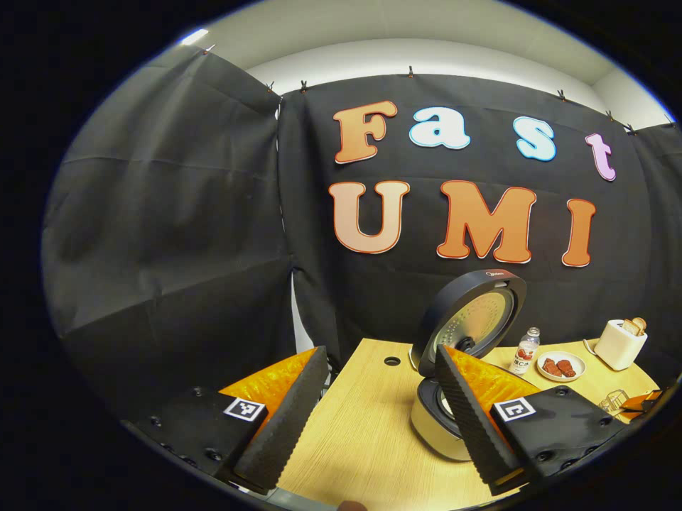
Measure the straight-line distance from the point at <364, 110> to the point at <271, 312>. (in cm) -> Roughly 102.1 cm
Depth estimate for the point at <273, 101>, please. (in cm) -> Roughly 81.7 cm
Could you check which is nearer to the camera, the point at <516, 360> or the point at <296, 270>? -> The point at <516, 360>
